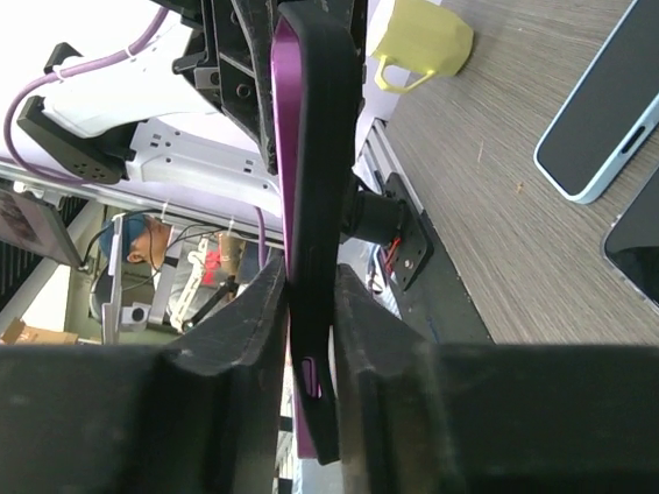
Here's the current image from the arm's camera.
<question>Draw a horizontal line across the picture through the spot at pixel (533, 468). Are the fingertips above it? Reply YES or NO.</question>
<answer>YES</answer>
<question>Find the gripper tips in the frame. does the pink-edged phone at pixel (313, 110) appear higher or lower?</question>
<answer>higher</answer>
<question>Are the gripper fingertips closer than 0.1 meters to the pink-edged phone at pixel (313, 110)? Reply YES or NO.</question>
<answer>YES</answer>
